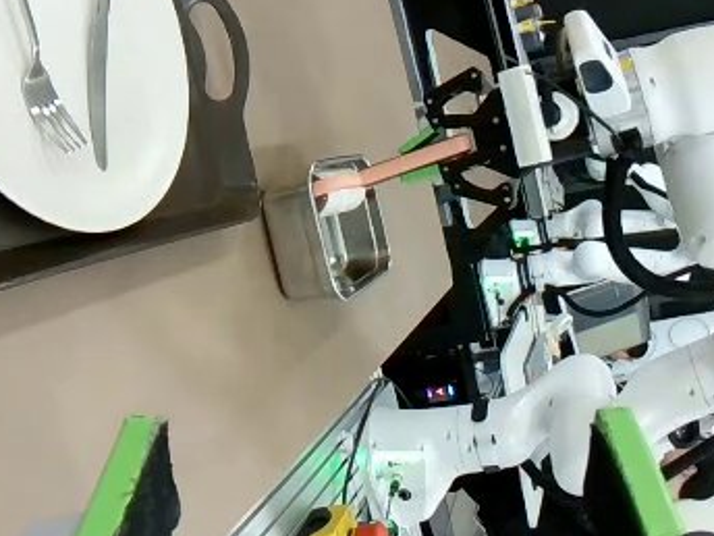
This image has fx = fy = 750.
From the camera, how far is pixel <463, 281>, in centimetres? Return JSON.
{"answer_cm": 211.7}
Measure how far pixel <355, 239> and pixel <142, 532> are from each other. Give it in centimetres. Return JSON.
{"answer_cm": 68.7}
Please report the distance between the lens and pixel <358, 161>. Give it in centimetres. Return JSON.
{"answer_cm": 74.8}
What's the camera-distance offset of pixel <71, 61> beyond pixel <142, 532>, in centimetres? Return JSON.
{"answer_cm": 30.3}
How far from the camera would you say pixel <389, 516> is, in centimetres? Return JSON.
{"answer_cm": 116.6}
